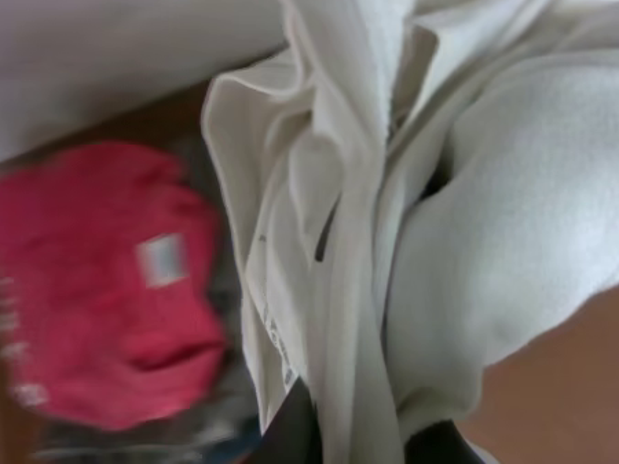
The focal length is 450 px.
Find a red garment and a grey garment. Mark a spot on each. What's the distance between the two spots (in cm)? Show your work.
Red garment: at (92, 244), depth ~ 35.9 cm
Grey garment: at (171, 441), depth ~ 34.2 cm
Gap across the image ~ 16.7 cm
Depth gap = 35.9 - 34.2 = 1.7 cm
Distance = sqrt(gap across the image**2 + depth gap**2) = sqrt(16.7**2 + 1.7**2) = 16.8 cm
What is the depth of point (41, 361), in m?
0.36
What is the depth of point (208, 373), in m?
0.33
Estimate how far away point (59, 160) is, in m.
0.37
